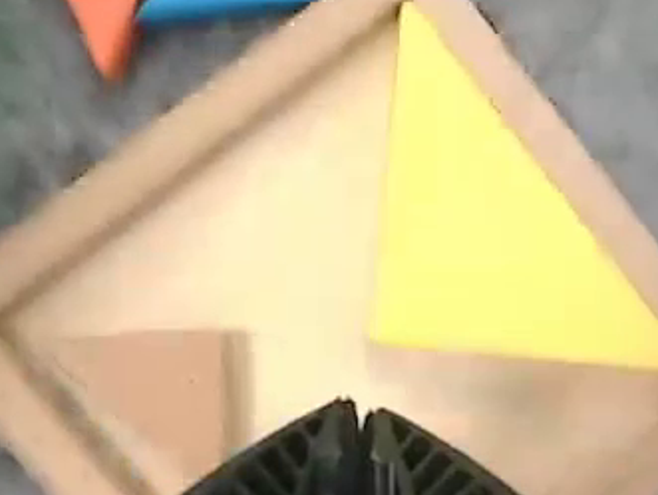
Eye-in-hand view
Point x=40, y=30 to the yellow triangle @ x=484, y=229, how far? Round it. Answer in a sentence.
Point x=40, y=30 and the yellow triangle @ x=484, y=229 sit about 10cm from each other.
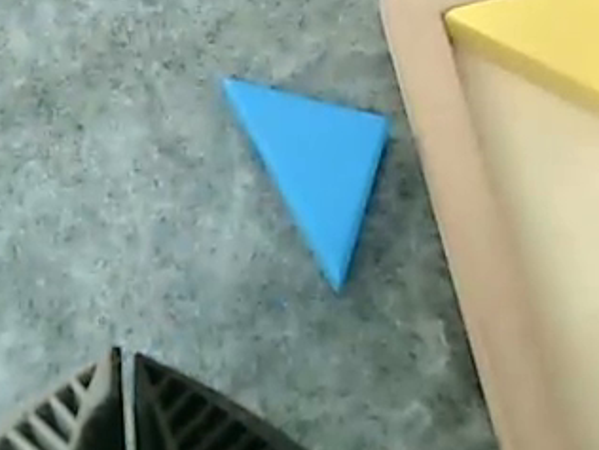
The blue triangle @ x=315, y=168 to point x=472, y=232, how far? Round it. Answer in a sentence.
The blue triangle @ x=315, y=168 and point x=472, y=232 sit about 3cm from each other.
